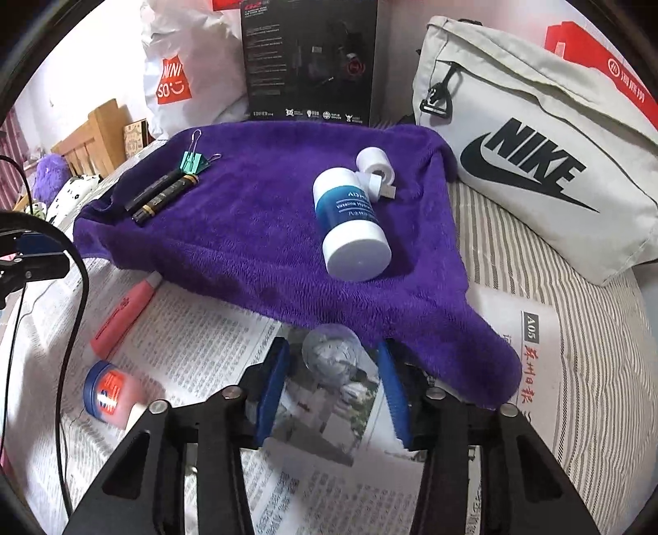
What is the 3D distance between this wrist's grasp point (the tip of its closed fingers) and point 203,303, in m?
0.09

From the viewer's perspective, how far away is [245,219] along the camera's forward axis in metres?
0.18

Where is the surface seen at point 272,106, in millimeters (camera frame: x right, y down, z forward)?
(-102, -282, 334)

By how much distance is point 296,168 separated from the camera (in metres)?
0.23

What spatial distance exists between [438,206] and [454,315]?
0.09 metres

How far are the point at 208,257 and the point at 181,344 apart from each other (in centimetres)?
5.7

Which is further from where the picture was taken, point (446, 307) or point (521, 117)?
point (521, 117)

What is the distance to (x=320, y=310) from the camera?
114mm

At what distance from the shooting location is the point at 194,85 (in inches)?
10.16

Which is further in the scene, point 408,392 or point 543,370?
point 543,370

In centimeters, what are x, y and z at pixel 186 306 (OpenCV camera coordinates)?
(-9.5, 1.7, 14.2)

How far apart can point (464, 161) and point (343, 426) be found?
249 millimetres

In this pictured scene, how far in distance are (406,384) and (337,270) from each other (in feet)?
0.24

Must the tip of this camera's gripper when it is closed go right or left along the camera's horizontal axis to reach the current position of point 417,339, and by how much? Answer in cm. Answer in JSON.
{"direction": "right", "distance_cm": 3.5}

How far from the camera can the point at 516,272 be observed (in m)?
0.16

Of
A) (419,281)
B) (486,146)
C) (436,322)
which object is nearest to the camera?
(436,322)

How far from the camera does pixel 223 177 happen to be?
228 millimetres

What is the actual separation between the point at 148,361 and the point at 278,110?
392mm

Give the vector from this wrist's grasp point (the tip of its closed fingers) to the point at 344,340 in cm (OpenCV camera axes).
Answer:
(0.4, -0.5, 0.1)

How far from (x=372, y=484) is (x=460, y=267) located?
0.11 metres

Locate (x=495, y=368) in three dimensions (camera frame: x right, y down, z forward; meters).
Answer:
(0.073, 0.040, 0.093)

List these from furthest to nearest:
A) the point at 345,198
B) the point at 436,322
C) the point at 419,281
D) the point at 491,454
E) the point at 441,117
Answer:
1. the point at 441,117
2. the point at 345,198
3. the point at 419,281
4. the point at 436,322
5. the point at 491,454

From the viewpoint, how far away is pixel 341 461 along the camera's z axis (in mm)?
93

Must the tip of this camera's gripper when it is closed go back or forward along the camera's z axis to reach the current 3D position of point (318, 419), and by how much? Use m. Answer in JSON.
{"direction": "back", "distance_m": 0.023}

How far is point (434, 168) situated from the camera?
0.617ft

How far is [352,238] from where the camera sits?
4.83 inches
